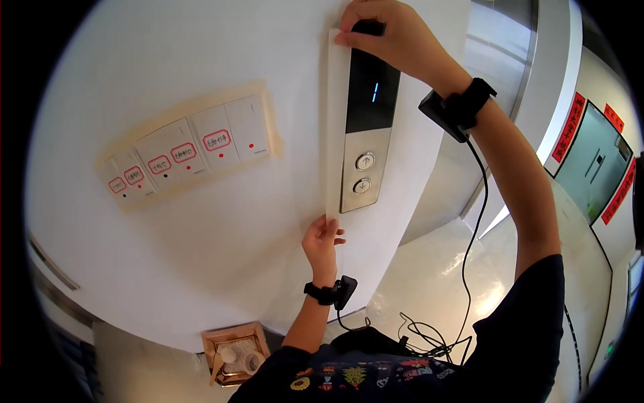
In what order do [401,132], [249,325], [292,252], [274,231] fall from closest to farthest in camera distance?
[401,132], [274,231], [292,252], [249,325]

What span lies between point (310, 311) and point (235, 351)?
2.190 feet

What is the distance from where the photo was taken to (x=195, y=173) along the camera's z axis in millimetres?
215

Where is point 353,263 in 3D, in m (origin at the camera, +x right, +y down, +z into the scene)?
(0.056, 0.193, 0.642)

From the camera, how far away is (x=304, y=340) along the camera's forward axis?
12.64 inches

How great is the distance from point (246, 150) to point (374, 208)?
30.9 cm

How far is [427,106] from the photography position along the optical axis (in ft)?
0.649

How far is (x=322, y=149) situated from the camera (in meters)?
0.281

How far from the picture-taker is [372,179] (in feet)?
1.213

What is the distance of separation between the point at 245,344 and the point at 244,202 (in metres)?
0.780

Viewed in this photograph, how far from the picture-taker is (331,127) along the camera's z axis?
0.246m

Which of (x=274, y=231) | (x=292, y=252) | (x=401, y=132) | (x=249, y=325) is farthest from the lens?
(x=249, y=325)

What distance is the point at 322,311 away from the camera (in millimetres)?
344

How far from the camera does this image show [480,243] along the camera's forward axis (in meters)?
1.952

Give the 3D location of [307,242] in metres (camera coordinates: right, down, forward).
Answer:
(-0.052, 0.071, 0.368)

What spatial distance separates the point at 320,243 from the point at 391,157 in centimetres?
20.1

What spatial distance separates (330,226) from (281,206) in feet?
0.329

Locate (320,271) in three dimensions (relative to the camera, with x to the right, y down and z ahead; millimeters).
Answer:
(-28, 118, 347)

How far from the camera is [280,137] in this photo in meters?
0.250

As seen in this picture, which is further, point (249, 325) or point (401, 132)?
point (249, 325)

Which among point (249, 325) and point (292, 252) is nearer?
point (292, 252)

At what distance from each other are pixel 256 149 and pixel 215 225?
6.48 inches
